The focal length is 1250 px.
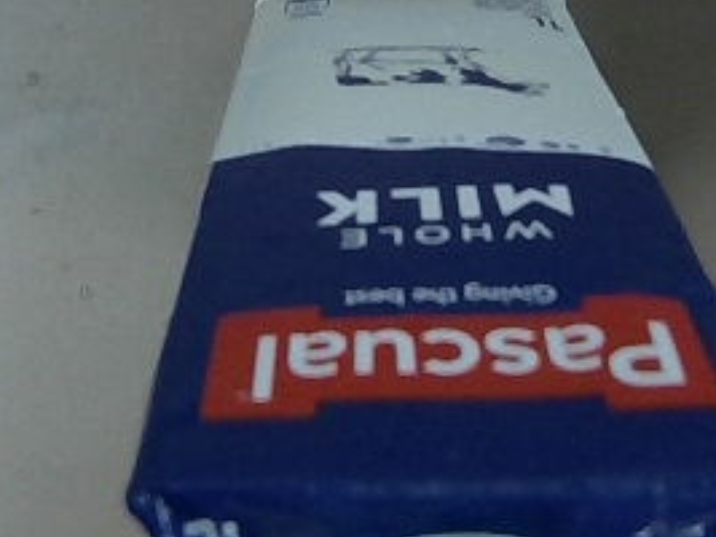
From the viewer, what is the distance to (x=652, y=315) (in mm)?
151

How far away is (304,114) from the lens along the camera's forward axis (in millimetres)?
211

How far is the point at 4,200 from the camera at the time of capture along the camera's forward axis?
320mm

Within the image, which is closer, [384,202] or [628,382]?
[628,382]

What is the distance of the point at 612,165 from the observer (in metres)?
0.19

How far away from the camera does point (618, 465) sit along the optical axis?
131mm

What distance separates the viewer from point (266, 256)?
168 mm

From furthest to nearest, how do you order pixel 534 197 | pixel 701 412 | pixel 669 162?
pixel 669 162
pixel 534 197
pixel 701 412

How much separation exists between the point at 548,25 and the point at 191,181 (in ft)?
0.34

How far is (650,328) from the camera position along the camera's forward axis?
0.15m

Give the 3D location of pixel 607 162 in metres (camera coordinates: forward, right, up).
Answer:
(0.192, 0.039, 0.016)

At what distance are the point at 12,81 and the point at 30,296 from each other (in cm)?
6.0

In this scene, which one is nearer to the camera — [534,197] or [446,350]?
[446,350]

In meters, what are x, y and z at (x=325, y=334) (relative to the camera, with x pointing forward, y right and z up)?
(0.151, -0.004, -0.008)

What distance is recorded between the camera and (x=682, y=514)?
130mm

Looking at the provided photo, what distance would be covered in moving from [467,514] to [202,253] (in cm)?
6.0

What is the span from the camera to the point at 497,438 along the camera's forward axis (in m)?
0.14

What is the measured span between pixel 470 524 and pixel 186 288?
0.06 m

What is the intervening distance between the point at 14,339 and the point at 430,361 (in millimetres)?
217

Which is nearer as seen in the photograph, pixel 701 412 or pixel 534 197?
pixel 701 412

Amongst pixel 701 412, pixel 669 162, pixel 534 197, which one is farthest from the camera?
pixel 669 162

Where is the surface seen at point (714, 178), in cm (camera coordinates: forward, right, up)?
(31.6, 9.1, 2.3)

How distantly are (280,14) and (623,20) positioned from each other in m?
0.09
